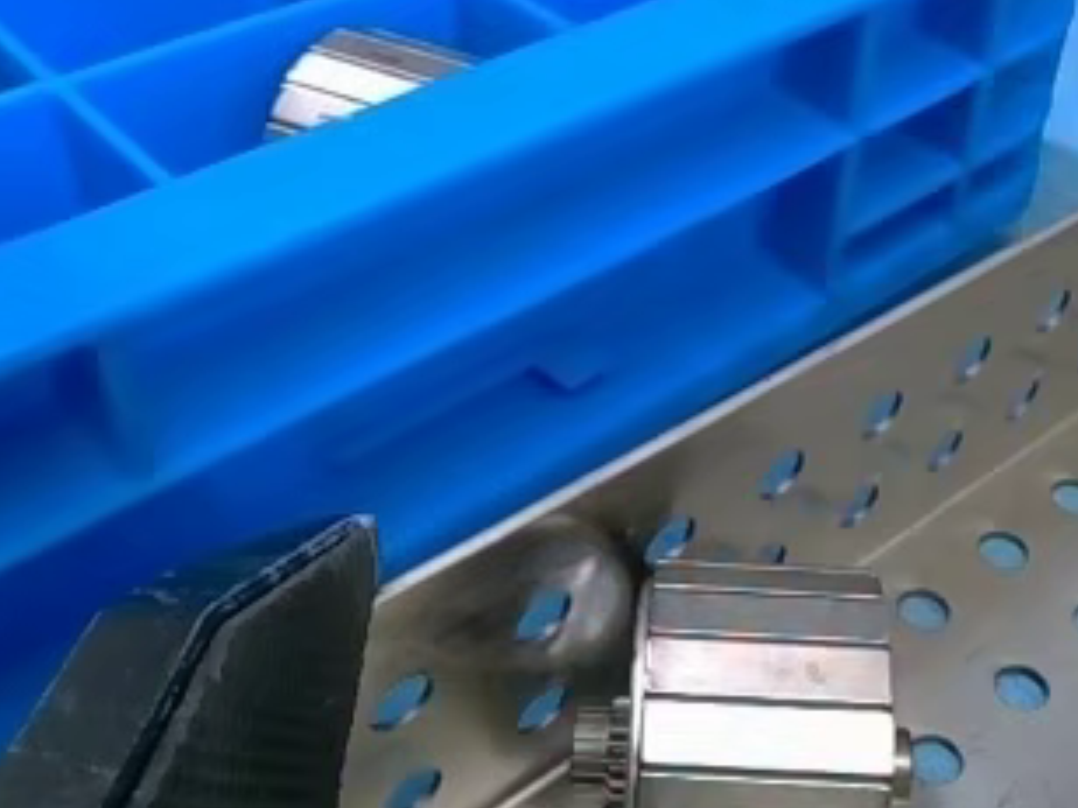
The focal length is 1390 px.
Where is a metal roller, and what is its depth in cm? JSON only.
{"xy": [750, 750], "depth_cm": 11.4}
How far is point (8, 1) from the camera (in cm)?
19.5
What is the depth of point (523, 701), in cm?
13.4
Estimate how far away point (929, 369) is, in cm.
15.5
